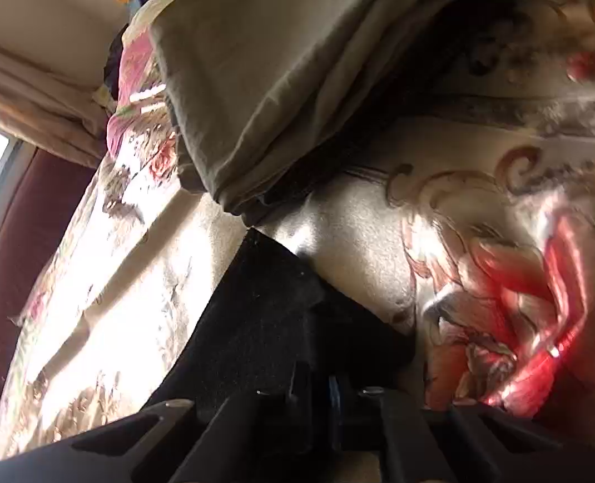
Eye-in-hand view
* **relative depth point <121, 232> wrt point <223, 195> (meters):** 0.400
* **dist point <377, 232> to the bedspread near <567, 245> (meters):** 0.104
* **the bedspread near <567, 245> depth (meters):** 0.103
* **point <211, 250> observed depth (meters):** 0.350
* **extra camera distance point <34, 198> compared to point <377, 232> (meters):** 1.717
